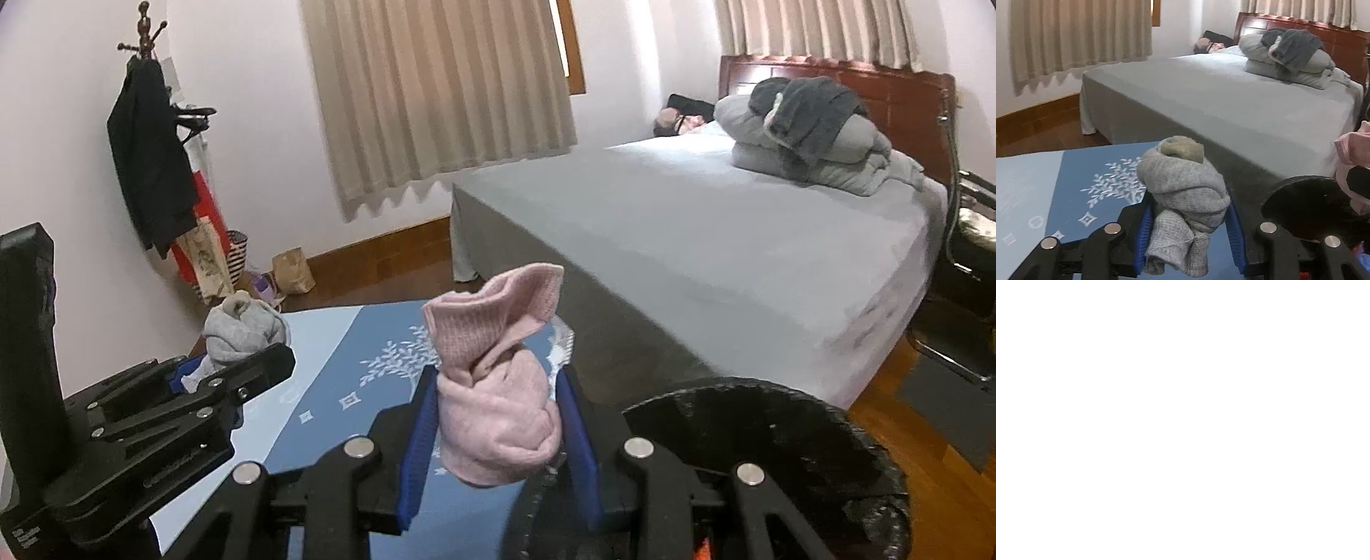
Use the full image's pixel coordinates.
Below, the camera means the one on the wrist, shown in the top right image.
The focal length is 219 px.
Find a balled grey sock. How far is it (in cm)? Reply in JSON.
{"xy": [1183, 194], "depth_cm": 9.0}
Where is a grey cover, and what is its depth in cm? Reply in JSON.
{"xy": [1242, 105], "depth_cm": 94.0}
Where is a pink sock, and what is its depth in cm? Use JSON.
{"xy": [1359, 148], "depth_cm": 12.0}
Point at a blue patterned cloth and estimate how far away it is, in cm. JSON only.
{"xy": [1075, 191], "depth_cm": 38.0}
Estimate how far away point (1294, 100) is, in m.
1.053
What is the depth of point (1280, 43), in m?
1.310
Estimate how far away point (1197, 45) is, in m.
2.869
